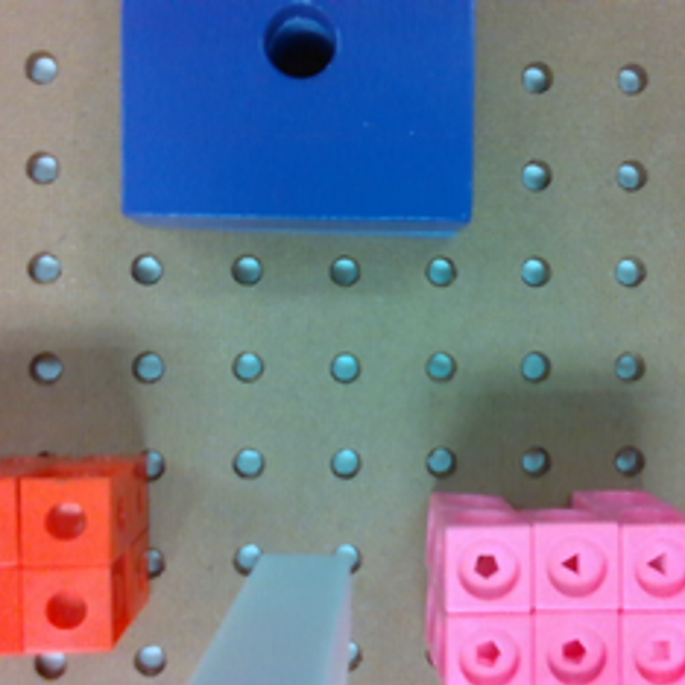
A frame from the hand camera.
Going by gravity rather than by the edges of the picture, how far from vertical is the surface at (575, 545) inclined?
about 67°
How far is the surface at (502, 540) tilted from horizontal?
about 10°
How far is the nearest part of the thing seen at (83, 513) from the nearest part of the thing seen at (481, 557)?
about 0.069 metres
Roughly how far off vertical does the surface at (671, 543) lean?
about 73°
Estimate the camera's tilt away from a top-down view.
about 1°
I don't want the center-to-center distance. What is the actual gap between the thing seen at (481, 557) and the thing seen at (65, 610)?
about 0.069 metres
